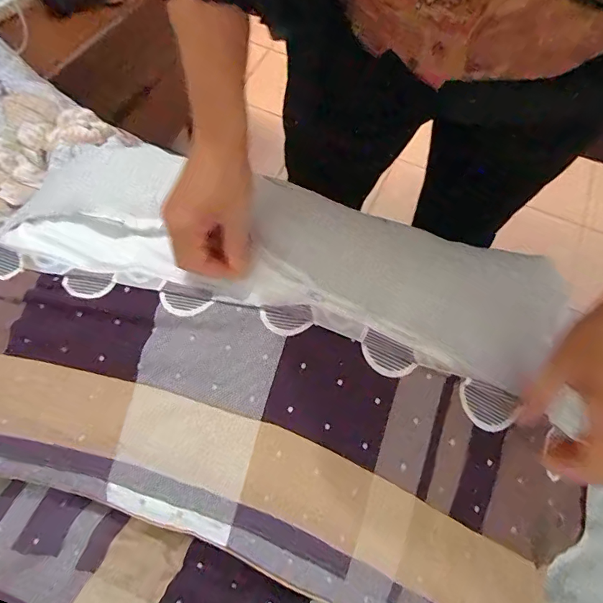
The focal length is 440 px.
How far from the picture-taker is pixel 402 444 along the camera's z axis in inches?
14.83

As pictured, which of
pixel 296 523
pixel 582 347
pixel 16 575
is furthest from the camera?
pixel 16 575

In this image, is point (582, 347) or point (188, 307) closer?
point (582, 347)

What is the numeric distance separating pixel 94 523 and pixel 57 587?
62mm

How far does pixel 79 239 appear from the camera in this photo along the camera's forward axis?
445mm

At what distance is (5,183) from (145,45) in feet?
1.976

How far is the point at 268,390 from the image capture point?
40.0 centimetres

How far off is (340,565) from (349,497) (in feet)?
0.194

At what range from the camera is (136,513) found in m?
0.398

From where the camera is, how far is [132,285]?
0.422 meters

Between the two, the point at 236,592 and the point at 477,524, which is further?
the point at 236,592

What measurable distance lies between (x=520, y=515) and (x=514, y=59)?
1.197 ft

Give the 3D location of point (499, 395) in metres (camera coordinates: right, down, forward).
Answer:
(0.175, 0.082, 0.385)

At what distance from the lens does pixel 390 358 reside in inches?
15.34

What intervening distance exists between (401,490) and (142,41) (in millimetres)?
1087

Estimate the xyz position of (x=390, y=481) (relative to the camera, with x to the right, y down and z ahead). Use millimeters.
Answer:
(76, 152, 373)

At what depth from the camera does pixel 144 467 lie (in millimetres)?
404

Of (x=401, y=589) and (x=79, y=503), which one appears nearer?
(x=401, y=589)

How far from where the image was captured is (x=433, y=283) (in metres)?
0.429

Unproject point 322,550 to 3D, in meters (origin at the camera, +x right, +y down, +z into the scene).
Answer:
(0.019, 0.214, 0.384)

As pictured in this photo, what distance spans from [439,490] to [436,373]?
0.316ft

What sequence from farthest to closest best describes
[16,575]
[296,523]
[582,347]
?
[16,575]
[296,523]
[582,347]

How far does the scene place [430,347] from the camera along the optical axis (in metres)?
0.391
